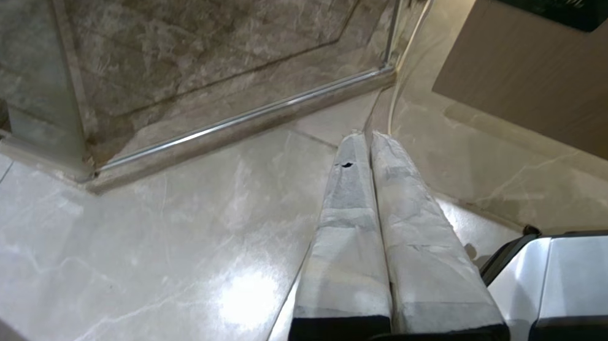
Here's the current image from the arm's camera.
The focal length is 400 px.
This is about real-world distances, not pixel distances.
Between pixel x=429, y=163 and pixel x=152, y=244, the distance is 495 millimeters.
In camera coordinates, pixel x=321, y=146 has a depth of 722 millimeters.
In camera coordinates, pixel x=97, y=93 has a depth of 724 millimeters.
